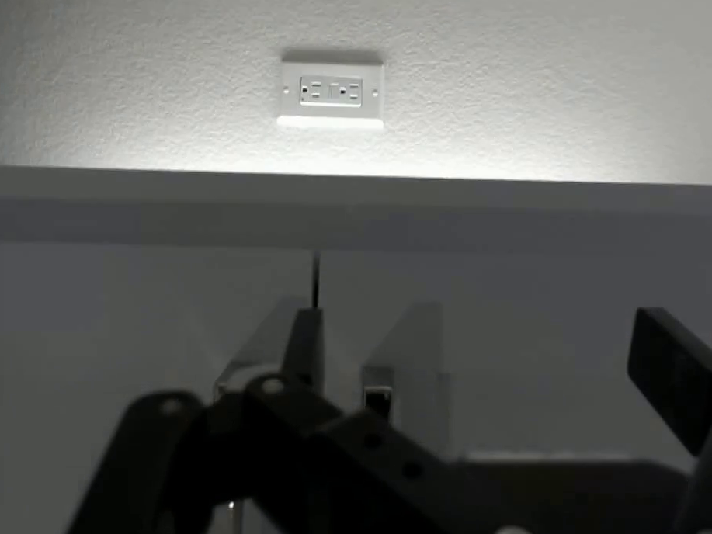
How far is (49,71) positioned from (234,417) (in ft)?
2.09

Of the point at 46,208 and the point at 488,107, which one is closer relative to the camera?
the point at 46,208

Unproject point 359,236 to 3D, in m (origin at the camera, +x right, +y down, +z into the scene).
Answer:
(0.002, -0.015, 0.280)

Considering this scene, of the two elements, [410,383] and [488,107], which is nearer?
[410,383]

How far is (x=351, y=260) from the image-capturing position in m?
0.26

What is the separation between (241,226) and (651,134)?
20.87 inches

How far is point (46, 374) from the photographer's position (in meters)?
0.26

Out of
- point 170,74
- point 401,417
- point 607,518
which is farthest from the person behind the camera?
point 170,74

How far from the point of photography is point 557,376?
10.23 inches

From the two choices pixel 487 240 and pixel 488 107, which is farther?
pixel 488 107

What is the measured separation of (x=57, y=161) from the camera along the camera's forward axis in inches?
24.02

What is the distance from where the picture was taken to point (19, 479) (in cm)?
25.4

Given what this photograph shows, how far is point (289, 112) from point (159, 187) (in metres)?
0.36

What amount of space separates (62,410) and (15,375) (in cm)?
2.7

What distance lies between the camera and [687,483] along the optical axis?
81 mm

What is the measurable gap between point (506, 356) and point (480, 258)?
0.153 feet

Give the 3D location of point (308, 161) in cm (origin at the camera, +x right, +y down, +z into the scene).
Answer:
(-5.1, -11.5, 61.9)

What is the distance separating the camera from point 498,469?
93mm

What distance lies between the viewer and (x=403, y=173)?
0.62 metres

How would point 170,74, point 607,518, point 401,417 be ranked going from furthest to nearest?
point 170,74, point 401,417, point 607,518

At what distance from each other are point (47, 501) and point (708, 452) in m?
0.26

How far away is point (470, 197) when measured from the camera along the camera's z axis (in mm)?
288

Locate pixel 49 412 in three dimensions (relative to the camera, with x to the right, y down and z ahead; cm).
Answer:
(-13.6, 6.5, 25.7)
